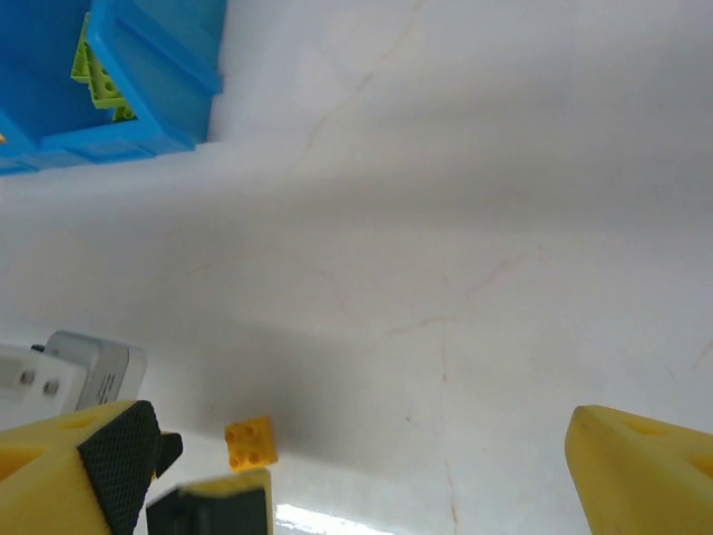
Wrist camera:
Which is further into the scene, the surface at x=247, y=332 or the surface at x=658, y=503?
the surface at x=247, y=332
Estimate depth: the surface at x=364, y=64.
317 millimeters
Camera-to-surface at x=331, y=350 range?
289 millimeters
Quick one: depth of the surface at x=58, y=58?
378 millimeters
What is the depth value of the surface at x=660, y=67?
241 millimeters
